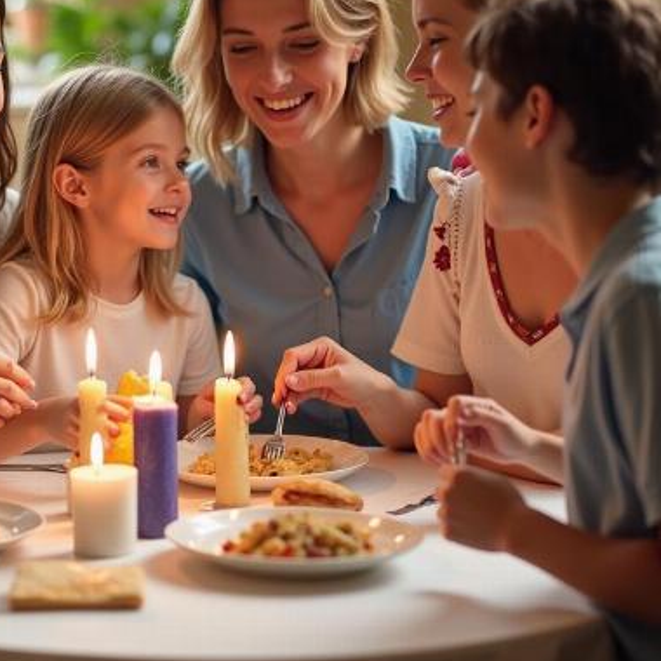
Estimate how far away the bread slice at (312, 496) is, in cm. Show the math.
Opposite edges: (271, 493), (362, 499)
Physical span: about 11.6 cm
Span in pixels = sqrt((362 - 271)^2 + (499 - 493)^2) = 91 px
Focal length: about 1560 px
Depth = focal length * physical span / span in pixels = 1560 * 11.6 / 91 = 198.9 cm
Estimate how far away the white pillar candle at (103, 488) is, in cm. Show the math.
Opposite edges: (96, 433), (99, 559)
Physical span: about 14.3 cm
Span in pixels = sqrt((99 - 96)^2 + (559 - 433)^2) = 126 px
Depth = focal length * physical span / span in pixels = 1560 * 14.3 / 126 = 177.0 cm
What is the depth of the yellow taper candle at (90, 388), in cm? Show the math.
Opposite edges: (91, 328), (91, 462)
Physical span: about 16.9 cm
Span in pixels = 462 - 328 = 134 px
Depth = focal length * physical span / span in pixels = 1560 * 16.9 / 134 = 196.7 cm
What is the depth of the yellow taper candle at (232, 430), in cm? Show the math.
Opposite edges: (229, 332), (233, 507)
Physical span: about 22.5 cm
Span in pixels = sqrt((233 - 229)^2 + (507 - 332)^2) = 175 px
Depth = focal length * physical span / span in pixels = 1560 * 22.5 / 175 = 200.6 cm
